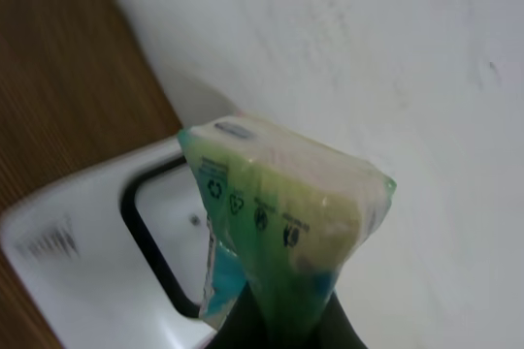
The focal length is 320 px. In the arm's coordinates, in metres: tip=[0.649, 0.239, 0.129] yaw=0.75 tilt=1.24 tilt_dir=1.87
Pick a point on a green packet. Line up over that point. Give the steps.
Green packet: at (298, 198)
Spot straight below the gripper: (157, 311)
Gap right in the image: about -0.027 m, ignoring height (the point only appears right of the landing spot because of the viewpoint)
Gap up in the image: about 0.010 m
Image right, in the arm's axes = (cos(yaw), sin(yaw)) = (cos(0.75), sin(0.75)) = (0.732, 0.682)
Image up, in the arm's axes = (-sin(yaw), cos(yaw)) = (-0.682, 0.732)
Move = gap right * image right + gap up * image up = -0.027 * (0.732, 0.682) + 0.010 * (-0.682, 0.732) = (-0.027, -0.011) m
Goal = tip + move = (0.649, 0.239) + (-0.027, -0.011) = (0.622, 0.228) m
Distance to move = sqrt((-0.027)^2 + (-0.011)^2) = 0.029 m
Lined up before moving (within 0.02 m)? 0.029 >= 0.02, so no
